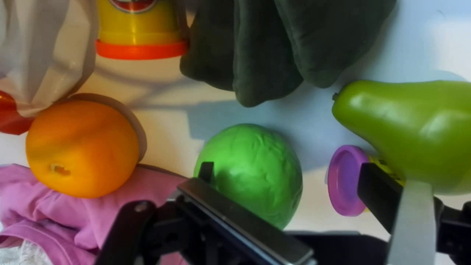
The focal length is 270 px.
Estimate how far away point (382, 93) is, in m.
0.161
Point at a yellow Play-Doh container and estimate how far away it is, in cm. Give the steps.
Location: (142, 24)
Edges: (99, 29), (181, 29)
Size in the image = 181 - 99 = 82 px
Actual size ≈ 4.3 cm
Distance from the camera = focal length * actual size / size in the image = 270 * 4.3 / 82 = 14.2 cm
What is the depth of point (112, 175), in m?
0.198
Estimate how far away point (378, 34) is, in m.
0.165
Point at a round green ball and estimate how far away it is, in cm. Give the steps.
Location: (252, 155)
Edges: (209, 139), (301, 195)
Size in the image = sqrt((301 - 209)^2 + (195 - 139)^2) = 108 px
Actual size ≈ 6.8 cm
Distance from the camera = focal length * actual size / size in the image = 270 * 6.8 / 108 = 17.0 cm
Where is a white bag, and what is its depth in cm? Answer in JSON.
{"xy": [48, 27], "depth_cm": 15.4}
